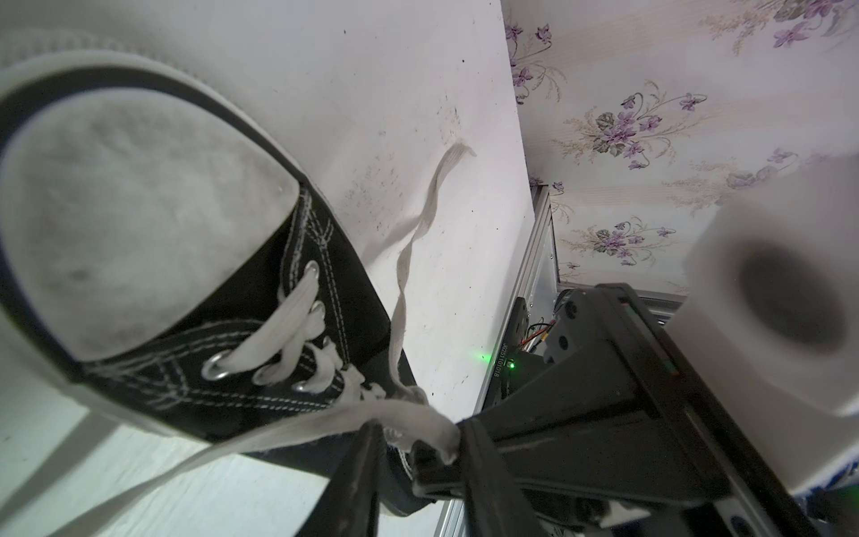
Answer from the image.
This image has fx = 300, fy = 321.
| left or right from the gripper to the shoe | left |
| the shoe vertical offset from gripper line, end-effector frame | 4.7 cm up |
